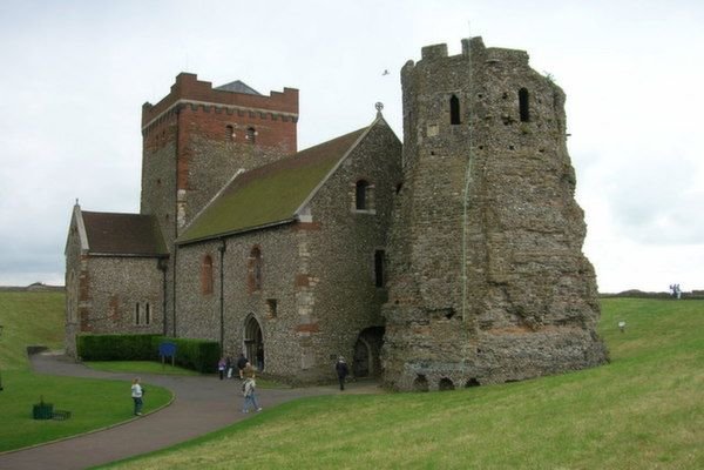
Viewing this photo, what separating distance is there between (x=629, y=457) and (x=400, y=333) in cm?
1491

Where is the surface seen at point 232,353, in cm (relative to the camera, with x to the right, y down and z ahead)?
(-543, 537, 3422)

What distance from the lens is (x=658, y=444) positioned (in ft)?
37.9

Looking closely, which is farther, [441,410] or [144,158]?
[144,158]

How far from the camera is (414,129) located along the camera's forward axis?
27.0 m

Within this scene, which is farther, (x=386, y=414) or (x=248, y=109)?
(x=248, y=109)

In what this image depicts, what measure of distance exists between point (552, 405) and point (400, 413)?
486 cm

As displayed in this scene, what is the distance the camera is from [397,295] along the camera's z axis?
26438mm

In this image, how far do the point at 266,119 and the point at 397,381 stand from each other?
79.3ft

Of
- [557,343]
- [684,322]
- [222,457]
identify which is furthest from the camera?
[684,322]

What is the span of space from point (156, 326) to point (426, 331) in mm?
22056

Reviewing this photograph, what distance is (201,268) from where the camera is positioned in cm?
3784

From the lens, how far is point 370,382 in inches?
1174

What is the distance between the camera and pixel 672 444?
37.4 feet

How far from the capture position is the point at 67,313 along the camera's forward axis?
151 ft

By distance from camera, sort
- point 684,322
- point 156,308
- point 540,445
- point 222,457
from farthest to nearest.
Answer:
point 156,308
point 684,322
point 222,457
point 540,445

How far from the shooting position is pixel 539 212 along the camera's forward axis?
2533 cm

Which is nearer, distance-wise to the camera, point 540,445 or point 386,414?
point 540,445

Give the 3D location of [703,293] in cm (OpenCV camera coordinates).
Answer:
(1882, 311, 4022)

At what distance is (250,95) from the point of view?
45.3 m

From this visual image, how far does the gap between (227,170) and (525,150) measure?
22544mm

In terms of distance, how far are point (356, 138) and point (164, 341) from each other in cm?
1468

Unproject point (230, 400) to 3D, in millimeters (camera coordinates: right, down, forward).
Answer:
(-4240, 5755, 26219)
